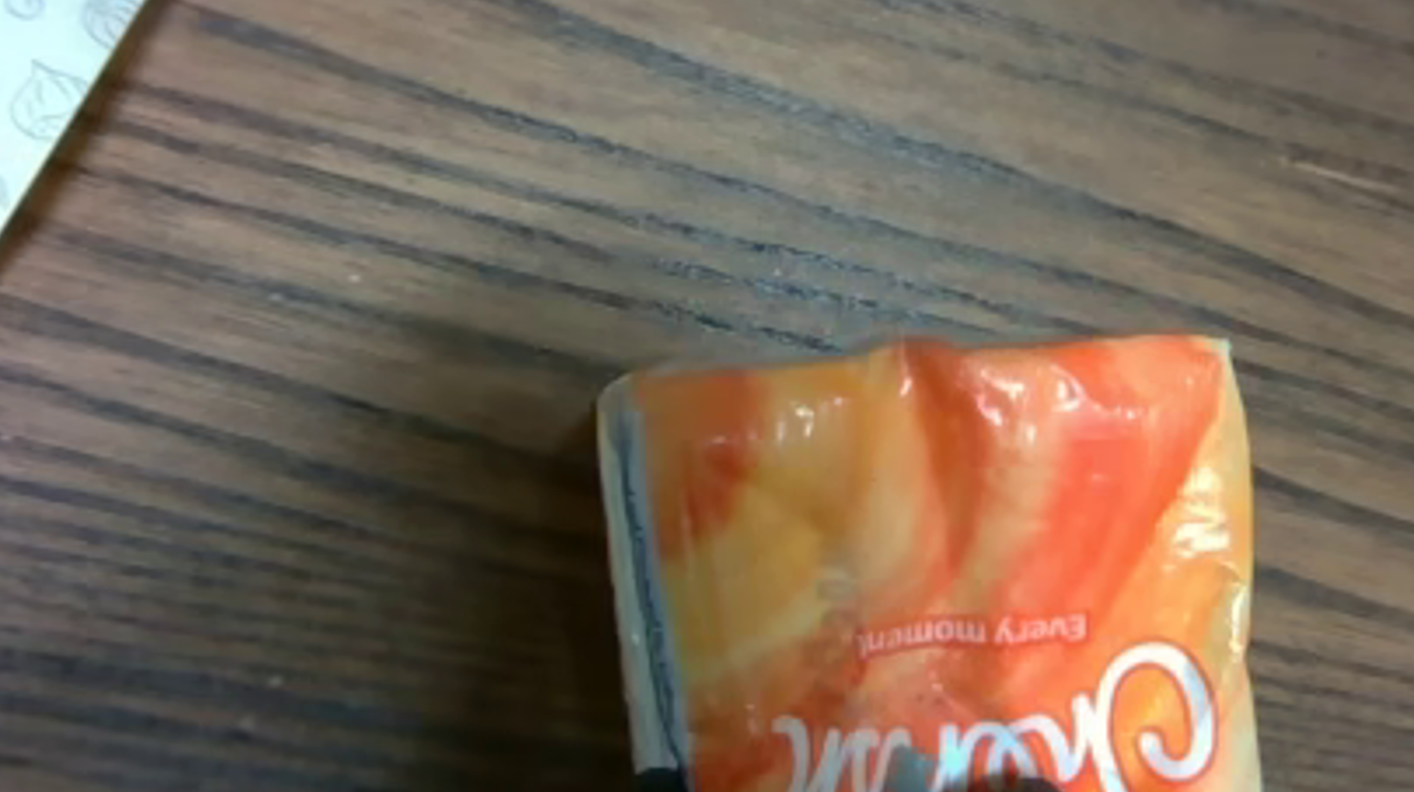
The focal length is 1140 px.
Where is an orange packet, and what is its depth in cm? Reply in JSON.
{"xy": [926, 525], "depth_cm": 8.9}
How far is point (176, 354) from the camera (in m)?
0.10
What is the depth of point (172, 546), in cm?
9.7
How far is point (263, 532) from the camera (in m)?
0.10
